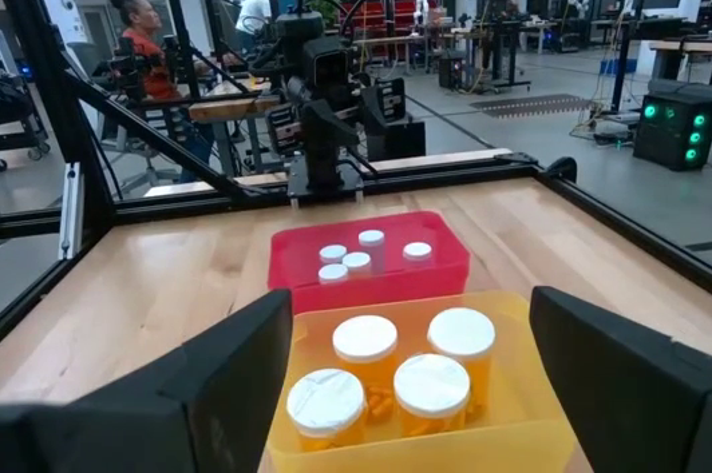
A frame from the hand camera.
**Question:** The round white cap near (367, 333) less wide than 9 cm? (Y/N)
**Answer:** Y

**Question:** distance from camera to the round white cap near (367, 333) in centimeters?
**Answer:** 31 cm

